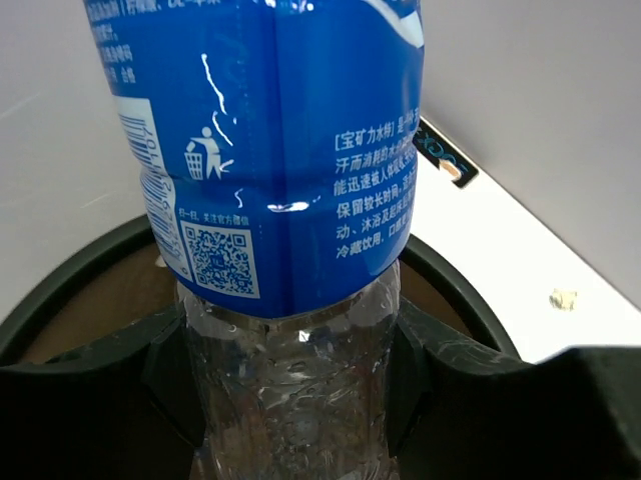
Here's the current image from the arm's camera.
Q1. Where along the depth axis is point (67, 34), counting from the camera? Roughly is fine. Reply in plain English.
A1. Roughly 17 centimeters from the viewpoint.

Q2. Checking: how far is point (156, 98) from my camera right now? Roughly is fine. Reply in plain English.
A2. I'd say 6 centimeters.

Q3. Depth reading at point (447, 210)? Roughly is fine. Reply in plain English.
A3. Roughly 42 centimeters.

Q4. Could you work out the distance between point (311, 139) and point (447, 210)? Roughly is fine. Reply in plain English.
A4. roughly 39 centimeters

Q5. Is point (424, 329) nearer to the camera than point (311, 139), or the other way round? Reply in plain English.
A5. Point (311, 139).

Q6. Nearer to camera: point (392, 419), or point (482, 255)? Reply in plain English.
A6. It's point (392, 419).

